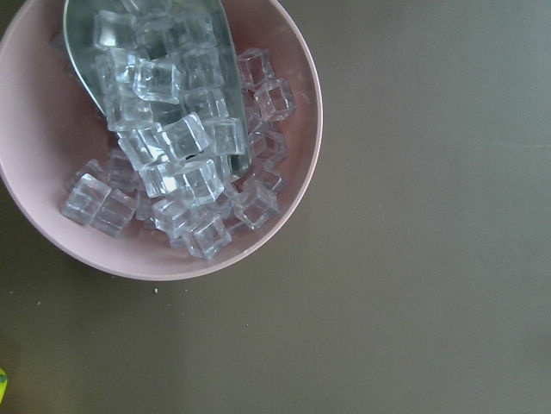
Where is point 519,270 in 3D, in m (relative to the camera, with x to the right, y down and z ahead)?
(0.221, 0.059, 0.362)

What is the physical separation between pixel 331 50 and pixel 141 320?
0.926 feet

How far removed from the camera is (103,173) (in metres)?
0.284

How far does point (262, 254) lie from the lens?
0.345 m

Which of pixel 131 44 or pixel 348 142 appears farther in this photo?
pixel 348 142

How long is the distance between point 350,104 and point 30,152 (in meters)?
0.245

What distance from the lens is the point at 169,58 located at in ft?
0.813

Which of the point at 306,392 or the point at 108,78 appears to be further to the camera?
the point at 306,392

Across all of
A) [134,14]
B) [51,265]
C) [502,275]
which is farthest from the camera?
[502,275]

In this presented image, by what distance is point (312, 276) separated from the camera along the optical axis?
34.9cm

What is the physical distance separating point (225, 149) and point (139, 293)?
0.167 meters

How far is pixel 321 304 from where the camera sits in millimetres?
352

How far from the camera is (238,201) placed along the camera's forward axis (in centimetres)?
26.9

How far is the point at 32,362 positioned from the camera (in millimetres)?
338

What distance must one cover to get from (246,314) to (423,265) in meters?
0.163

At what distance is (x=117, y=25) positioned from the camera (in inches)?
9.58

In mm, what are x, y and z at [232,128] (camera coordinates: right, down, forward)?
(-27, -48, 248)

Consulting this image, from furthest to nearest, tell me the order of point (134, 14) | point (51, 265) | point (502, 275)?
point (502, 275), point (51, 265), point (134, 14)

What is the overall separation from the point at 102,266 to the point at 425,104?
0.287 metres

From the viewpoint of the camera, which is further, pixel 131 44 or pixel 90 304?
pixel 90 304

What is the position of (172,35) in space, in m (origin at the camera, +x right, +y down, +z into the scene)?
(-0.064, -0.105, 0.246)

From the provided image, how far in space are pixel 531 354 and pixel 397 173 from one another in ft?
0.692

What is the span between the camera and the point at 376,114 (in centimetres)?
34.5
